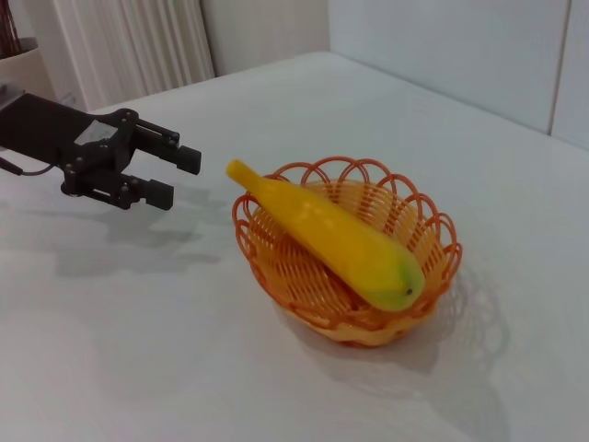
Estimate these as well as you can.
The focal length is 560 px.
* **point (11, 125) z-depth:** 39.7 cm
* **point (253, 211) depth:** 40.3 cm
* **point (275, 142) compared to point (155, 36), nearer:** point (275, 142)
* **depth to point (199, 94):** 72.5 cm
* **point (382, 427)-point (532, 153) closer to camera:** point (382, 427)
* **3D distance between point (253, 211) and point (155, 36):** 142.3 cm
